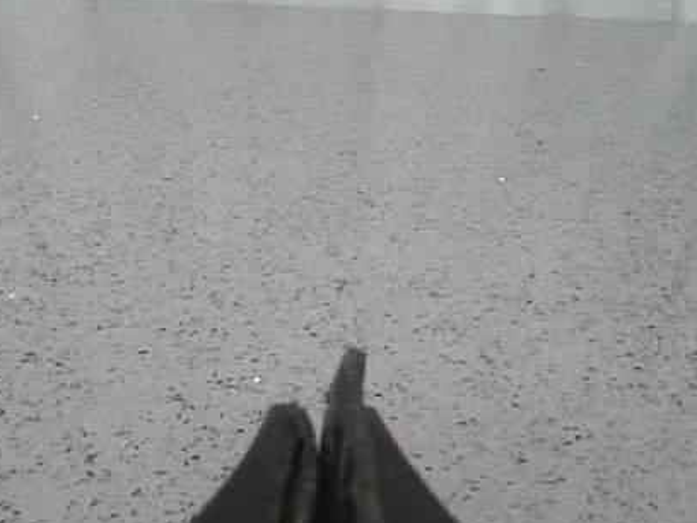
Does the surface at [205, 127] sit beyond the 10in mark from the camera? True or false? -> True.
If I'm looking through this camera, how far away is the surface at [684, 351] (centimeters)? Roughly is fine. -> 27cm.
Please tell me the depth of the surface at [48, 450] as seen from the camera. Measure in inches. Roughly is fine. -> 9in.
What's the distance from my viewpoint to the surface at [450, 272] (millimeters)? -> 314mm.
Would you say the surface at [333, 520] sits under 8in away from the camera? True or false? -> True.
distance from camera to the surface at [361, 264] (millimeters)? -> 318mm.
